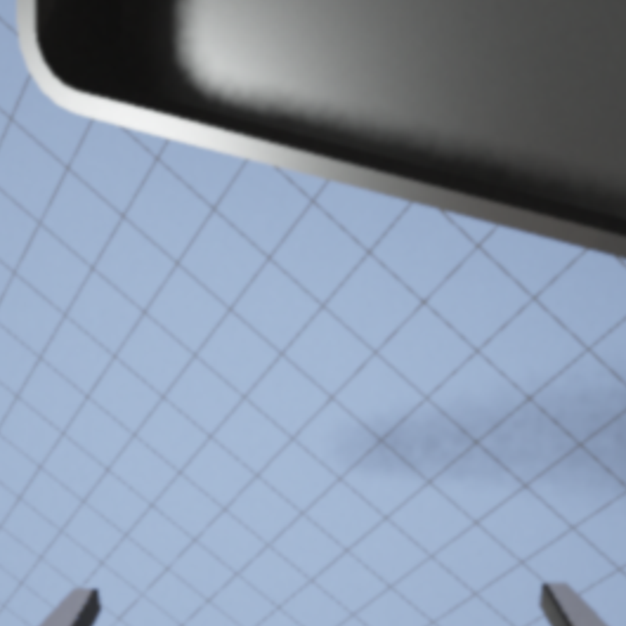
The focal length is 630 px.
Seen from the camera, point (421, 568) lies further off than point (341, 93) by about 0.033m.
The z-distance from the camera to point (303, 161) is 0.130m.
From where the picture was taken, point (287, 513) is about 0.197m away.
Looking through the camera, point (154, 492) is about 0.208m away.
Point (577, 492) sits 0.171m from the camera.
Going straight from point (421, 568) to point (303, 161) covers 0.131m.
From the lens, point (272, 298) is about 0.178m away.
